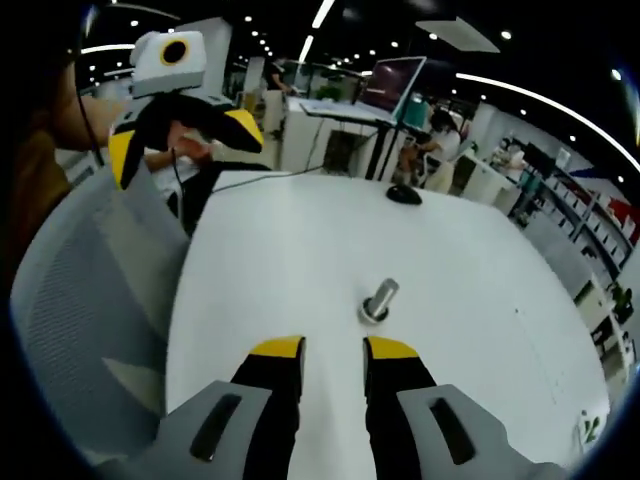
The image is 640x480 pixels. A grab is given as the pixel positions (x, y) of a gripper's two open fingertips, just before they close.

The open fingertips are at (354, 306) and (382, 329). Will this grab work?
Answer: No

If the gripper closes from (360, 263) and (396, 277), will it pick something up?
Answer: No

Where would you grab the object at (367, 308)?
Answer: [[354, 294], [404, 305]]

